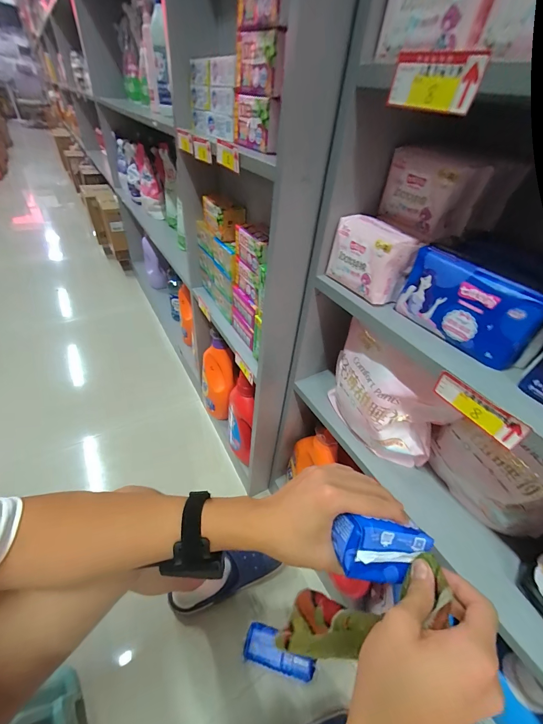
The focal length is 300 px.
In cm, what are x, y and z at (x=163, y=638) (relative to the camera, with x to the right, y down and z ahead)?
(-25.0, 64.1, 71.2)

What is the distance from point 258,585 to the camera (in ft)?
2.58

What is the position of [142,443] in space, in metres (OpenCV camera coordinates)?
(-0.550, 0.346, 1.289)

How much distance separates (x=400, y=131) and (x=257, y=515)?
0.48m

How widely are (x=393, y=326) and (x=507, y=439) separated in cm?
17.4

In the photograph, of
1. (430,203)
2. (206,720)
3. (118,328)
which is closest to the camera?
(430,203)

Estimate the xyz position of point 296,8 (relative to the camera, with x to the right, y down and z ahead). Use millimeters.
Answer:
(24, -349, 284)

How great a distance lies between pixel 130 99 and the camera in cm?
122.8

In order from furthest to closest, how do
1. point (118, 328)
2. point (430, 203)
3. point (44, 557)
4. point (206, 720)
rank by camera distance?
point (118, 328) → point (206, 720) → point (430, 203) → point (44, 557)

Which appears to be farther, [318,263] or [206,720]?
[206,720]

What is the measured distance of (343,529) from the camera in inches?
11.76

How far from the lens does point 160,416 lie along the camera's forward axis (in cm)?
129.5

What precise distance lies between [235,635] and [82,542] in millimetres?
646

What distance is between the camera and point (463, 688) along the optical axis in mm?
209

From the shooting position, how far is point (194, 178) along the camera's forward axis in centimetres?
72.4

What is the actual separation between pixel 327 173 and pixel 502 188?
0.23 meters

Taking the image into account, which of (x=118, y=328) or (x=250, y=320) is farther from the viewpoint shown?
(x=118, y=328)

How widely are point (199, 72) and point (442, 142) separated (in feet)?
1.54

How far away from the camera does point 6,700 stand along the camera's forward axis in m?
0.31

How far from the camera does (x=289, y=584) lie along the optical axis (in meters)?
0.78

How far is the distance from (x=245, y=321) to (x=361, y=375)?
305 millimetres

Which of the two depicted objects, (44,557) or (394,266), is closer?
(44,557)

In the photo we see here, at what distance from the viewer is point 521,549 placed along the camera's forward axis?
0.42 meters
